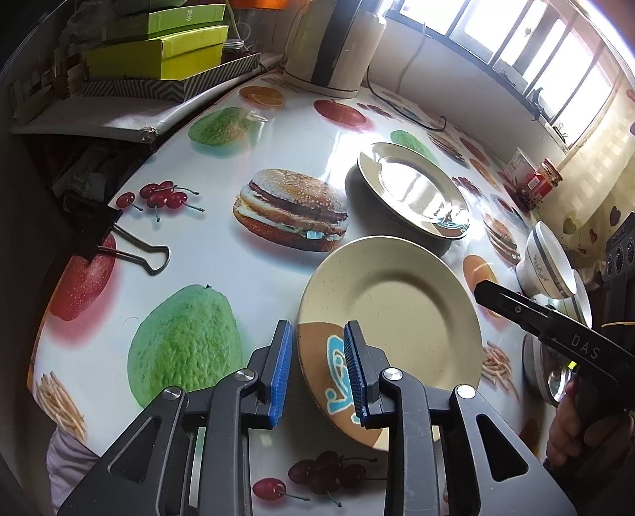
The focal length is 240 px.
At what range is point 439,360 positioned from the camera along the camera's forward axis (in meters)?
0.150

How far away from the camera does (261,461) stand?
0.342 feet

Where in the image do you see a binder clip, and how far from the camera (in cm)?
(115,238), 14.0 cm

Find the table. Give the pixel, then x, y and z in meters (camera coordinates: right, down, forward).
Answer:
(246, 286), at (-0.045, 0.013, 0.155)

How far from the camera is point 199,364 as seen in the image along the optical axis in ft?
0.404

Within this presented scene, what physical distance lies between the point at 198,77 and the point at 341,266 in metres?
0.331

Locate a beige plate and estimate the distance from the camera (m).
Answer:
[393, 314], 0.157 m

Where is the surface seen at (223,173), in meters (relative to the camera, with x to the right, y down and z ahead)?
(-0.082, -0.083, 0.196)

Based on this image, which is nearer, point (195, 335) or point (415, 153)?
point (195, 335)

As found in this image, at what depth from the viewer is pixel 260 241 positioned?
0.569 feet

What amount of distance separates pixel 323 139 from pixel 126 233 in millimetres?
228

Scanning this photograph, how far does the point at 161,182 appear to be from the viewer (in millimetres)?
174

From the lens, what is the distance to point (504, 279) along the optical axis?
239 mm

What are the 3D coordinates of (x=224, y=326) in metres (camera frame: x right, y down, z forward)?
(-0.056, 0.037, 0.138)

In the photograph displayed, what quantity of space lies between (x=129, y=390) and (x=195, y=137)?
9.33 inches

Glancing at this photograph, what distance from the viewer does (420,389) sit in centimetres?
6.8

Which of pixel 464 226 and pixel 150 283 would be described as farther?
pixel 464 226

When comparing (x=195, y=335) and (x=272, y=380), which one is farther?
(x=195, y=335)

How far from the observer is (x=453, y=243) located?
0.235 metres

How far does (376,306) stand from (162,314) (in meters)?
0.139
